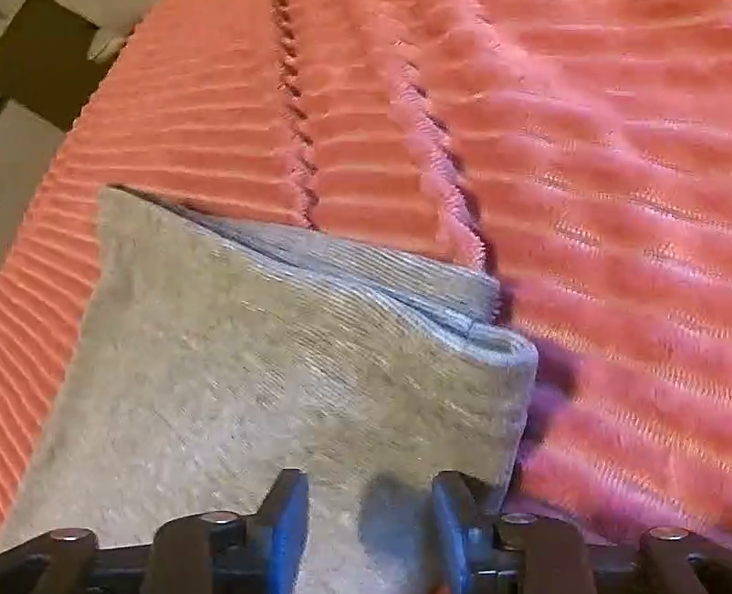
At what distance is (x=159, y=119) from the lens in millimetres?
400

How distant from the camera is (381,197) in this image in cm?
22.5

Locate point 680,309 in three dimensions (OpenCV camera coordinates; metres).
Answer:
(0.070, 0.002, 0.140)

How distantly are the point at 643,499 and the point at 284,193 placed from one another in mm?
184

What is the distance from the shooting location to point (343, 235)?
0.23 meters

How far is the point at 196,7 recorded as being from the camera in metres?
0.45

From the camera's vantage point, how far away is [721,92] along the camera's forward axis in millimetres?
154

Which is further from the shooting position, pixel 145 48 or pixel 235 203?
pixel 145 48

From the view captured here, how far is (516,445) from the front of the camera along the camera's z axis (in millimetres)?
147

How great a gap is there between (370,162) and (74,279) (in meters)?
0.24

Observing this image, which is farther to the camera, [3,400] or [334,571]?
[3,400]

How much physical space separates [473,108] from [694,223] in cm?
9.1

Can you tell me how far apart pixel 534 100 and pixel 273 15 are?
214 millimetres

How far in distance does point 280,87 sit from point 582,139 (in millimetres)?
174

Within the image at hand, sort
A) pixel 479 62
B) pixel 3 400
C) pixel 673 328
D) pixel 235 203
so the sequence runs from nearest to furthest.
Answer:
pixel 673 328
pixel 479 62
pixel 235 203
pixel 3 400

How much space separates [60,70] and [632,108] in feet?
4.79

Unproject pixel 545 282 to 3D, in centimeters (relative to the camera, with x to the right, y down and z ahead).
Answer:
(4.6, -0.4, 16.9)

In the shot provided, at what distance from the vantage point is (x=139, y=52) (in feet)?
1.63

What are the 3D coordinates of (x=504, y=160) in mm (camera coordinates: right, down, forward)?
(41, -41, 196)

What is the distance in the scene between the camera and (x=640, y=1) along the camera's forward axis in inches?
7.35

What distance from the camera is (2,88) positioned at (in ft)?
4.19

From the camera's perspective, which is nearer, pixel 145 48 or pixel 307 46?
pixel 307 46

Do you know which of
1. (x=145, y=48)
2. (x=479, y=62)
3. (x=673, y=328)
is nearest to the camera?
(x=673, y=328)
